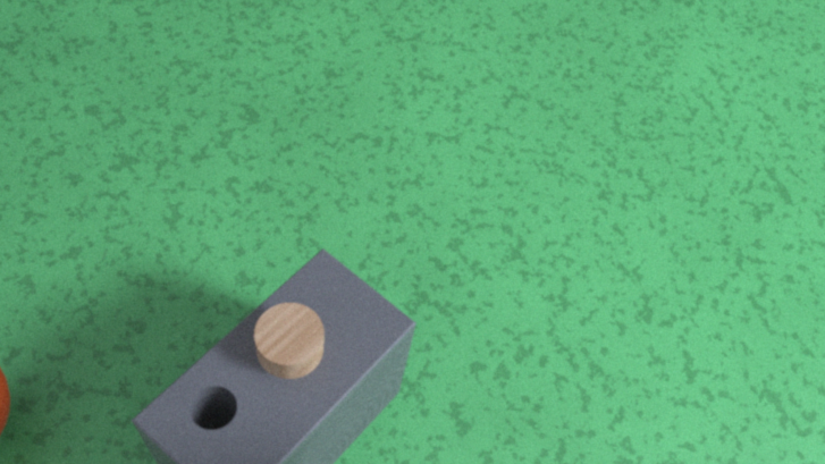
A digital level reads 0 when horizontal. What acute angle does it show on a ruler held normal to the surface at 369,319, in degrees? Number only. 90
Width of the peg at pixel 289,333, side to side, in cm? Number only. 1.6
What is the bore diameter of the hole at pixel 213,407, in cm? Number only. 1.1
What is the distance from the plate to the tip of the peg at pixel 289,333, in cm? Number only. 0.8
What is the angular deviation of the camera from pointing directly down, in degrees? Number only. 33
